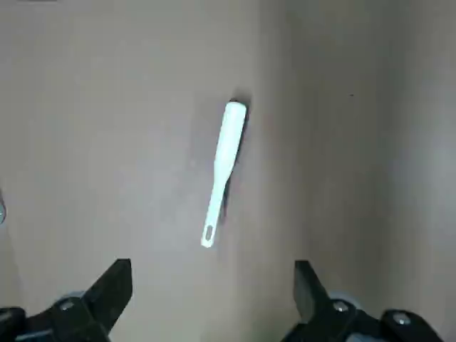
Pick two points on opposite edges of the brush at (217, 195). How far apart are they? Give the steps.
True size ≈ 29.7 cm
Edge pixels: (207, 247), (238, 101)
Apparent size = √((238 - 207)² + (247 - 101)²) = 149 px
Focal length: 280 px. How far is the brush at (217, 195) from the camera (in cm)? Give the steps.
Distance = focal length · true size / apparent size = 280 · 29.7 / 149 = 55.8 cm
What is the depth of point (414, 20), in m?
0.52
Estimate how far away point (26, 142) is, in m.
0.57
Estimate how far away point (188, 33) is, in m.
0.53
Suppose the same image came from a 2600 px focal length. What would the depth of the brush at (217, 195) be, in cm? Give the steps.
Distance = focal length · true size / apparent size = 2600 · 29.7 / 149 = 518.3 cm
